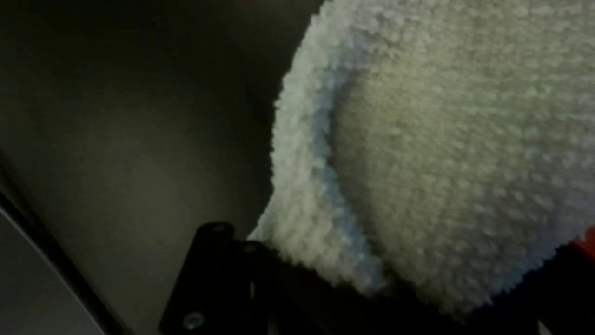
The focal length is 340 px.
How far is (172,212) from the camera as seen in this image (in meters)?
0.259

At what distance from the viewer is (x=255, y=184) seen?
9.63 inches

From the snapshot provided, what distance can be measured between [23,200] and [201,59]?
18.4 cm

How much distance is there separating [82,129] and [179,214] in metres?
0.092

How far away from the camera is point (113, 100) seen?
0.786 feet

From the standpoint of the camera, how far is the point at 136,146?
0.247 meters

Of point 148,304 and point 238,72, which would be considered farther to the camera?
point 148,304

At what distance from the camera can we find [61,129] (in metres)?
0.249

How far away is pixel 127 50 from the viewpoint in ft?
0.748

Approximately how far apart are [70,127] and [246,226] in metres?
0.146

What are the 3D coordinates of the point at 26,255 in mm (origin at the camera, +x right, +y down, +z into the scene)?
(-224, 70, 280)

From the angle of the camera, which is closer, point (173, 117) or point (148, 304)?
point (173, 117)

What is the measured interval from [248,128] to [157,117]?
6.5 centimetres

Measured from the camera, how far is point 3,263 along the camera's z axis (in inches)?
11.19

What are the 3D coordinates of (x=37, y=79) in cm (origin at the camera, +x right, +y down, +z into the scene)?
(-18.3, -6.3, 23.9)

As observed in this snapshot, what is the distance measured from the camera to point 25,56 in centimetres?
23.5

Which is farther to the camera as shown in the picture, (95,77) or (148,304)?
(148,304)

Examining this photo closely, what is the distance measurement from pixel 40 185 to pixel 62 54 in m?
0.103

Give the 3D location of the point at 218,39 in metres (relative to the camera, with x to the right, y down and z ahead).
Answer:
(-0.052, -0.084, 0.221)

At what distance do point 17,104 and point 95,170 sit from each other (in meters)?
0.069

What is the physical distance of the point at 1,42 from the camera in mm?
233
